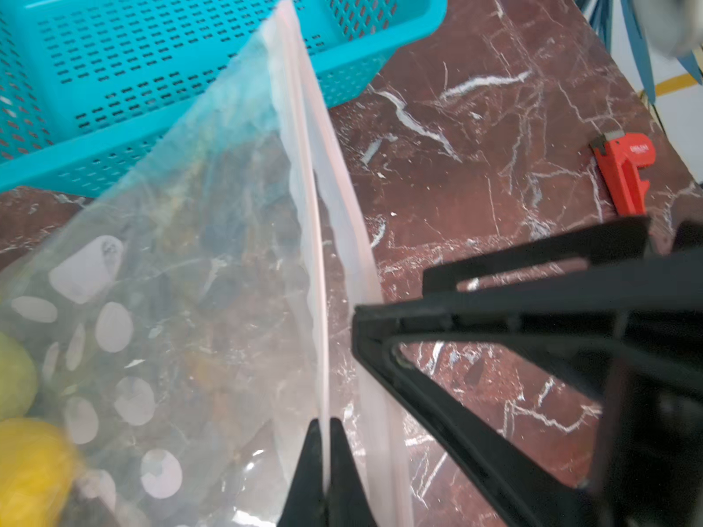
Which of the surface at (420,116) and the surface at (250,473) is the camera farther from?
the surface at (420,116)

The surface at (470,27) to the surface at (62,72), how far?
44.5 centimetres

Which is nearest the camera out of the surface at (608,136) and the surface at (3,77)?
the surface at (3,77)

Work out how far the surface at (62,72) is from the camera's viewpoint.
25.1 centimetres

How far away does the surface at (410,119) sit from the point where this was shot?
33.1 centimetres

Judge whether the surface at (470,27) lies more than 17 centimetres away from the camera.
yes

dist the surface at (250,473) to the surface at (3,77)?
35.5 centimetres

